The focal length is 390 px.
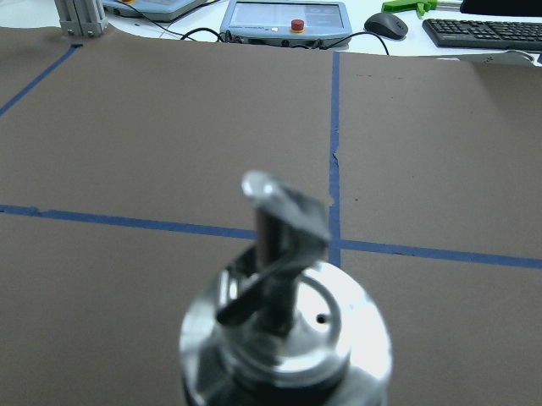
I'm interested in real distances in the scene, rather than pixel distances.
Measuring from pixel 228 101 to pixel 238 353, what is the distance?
405 millimetres

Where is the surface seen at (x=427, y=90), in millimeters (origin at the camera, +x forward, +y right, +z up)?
(539, 214, 154)

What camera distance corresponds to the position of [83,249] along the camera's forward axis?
322 millimetres

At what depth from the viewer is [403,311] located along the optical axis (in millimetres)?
288

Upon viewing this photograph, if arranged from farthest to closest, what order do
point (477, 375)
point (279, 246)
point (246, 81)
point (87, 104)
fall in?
point (246, 81) → point (87, 104) → point (477, 375) → point (279, 246)

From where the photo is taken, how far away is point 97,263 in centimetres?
31.1

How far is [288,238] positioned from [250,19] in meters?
0.903

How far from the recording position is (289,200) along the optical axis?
135 millimetres

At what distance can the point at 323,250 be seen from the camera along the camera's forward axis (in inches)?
5.16

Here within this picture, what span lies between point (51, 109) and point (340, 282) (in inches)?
17.96

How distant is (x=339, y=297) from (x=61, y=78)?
534mm

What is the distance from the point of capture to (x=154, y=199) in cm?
36.7

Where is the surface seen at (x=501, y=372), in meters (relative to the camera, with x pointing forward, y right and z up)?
(0.257, 0.152, -0.113)

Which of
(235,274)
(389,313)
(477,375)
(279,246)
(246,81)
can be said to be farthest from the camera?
(246,81)

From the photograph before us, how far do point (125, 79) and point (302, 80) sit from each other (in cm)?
24.4

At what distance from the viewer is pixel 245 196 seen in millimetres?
374

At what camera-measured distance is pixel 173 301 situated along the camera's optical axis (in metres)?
0.289

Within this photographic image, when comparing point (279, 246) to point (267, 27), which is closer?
point (279, 246)

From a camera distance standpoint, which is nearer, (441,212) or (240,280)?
(240,280)

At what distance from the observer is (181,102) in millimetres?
495

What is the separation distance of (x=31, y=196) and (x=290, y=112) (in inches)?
11.67

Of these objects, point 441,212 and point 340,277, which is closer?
point 340,277

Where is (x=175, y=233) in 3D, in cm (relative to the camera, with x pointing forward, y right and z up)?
(33.7, -8.3, -2.7)
